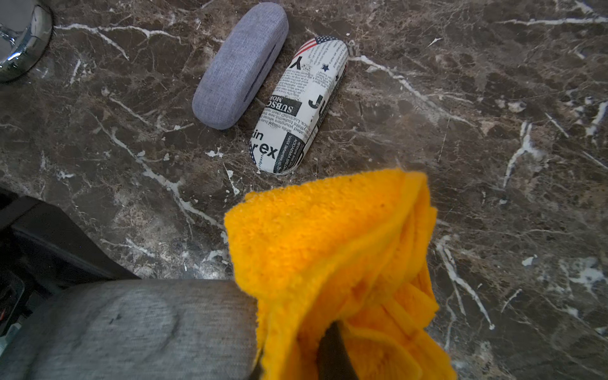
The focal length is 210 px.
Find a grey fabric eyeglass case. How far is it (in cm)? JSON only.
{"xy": [237, 72], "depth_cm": 23.8}
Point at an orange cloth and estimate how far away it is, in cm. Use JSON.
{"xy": [302, 224], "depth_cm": 8.1}
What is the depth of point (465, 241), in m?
0.21
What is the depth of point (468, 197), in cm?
21.8
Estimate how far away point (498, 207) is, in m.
0.21
